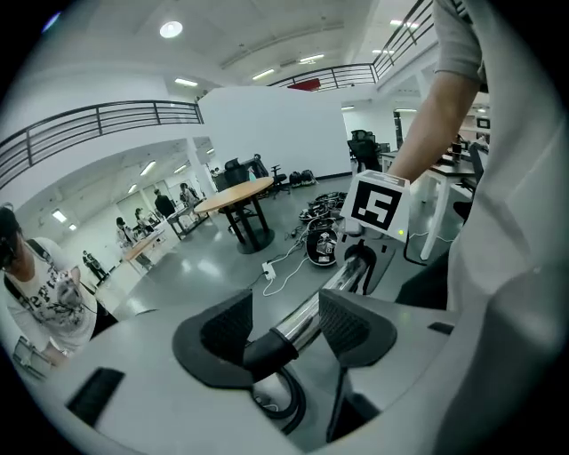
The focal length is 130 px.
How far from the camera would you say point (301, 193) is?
307.7 cm

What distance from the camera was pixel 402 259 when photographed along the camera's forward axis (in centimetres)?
94.5

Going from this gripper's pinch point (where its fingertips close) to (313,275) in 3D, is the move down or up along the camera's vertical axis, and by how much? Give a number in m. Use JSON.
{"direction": "down", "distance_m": 0.393}

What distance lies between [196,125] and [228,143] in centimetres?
123.1

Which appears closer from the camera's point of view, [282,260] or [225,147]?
[282,260]

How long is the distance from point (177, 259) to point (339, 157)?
4418mm

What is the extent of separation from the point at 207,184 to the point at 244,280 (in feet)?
10.987

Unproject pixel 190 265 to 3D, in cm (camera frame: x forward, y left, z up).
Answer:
(178.4, 144.3, -62.2)

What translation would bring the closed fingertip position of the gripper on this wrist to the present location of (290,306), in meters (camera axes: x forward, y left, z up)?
(0.834, -0.037, -0.573)

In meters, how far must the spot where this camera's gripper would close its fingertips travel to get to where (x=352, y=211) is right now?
0.132

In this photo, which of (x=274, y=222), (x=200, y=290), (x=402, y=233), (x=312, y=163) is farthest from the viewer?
(x=312, y=163)

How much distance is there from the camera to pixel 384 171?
1510 mm

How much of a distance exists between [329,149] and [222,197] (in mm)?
3160

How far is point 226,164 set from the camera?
2.243 metres

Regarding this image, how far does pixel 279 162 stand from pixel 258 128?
3.714ft

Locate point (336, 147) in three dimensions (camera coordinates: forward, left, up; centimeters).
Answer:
(316.8, -139.0, 208.7)

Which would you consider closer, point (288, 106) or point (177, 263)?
point (177, 263)

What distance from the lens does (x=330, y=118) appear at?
282.6 cm

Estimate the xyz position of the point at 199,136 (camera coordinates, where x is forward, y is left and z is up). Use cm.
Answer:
(326.7, 259.1, 271.7)

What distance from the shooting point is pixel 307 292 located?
3.306 feet

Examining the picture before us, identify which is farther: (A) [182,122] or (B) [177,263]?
(A) [182,122]

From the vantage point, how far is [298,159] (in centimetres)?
349.6

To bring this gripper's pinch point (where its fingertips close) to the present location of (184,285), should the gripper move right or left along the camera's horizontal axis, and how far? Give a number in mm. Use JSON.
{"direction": "left", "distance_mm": 1296}

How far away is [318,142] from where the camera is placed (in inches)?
125.53

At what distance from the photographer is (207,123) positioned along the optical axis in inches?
128.85

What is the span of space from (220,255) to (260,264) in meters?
0.748

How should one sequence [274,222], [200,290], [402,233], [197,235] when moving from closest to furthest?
[402,233]
[200,290]
[274,222]
[197,235]
